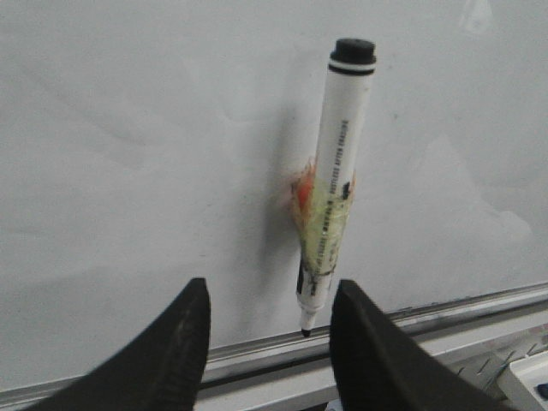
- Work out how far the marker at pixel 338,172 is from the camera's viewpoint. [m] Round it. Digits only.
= 0.14
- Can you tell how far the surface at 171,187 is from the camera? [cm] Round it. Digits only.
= 14
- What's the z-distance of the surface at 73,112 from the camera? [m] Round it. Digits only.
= 0.12
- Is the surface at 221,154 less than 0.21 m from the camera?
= Yes.
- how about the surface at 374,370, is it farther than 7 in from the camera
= No.
